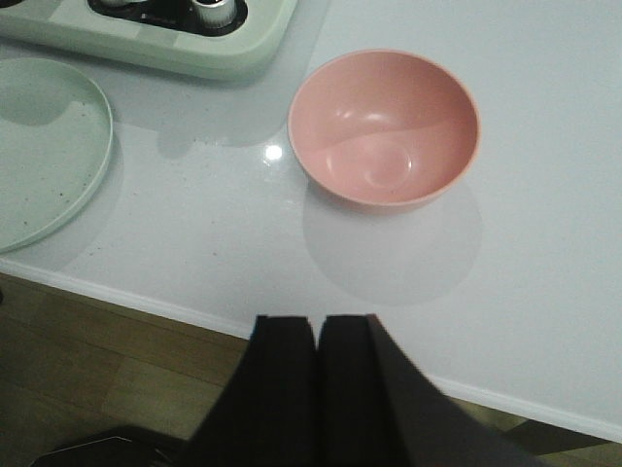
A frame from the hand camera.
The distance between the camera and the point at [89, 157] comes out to 391 mm.
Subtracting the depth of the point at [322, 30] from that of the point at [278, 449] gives -384 mm.
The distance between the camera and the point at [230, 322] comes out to 336 mm.
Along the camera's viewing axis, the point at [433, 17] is 457 mm out.
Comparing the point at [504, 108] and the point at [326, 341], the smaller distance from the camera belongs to the point at [326, 341].
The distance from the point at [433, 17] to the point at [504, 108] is 119 mm.
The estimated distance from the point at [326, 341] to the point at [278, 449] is 34 mm.
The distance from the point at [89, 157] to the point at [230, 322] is 183 mm.
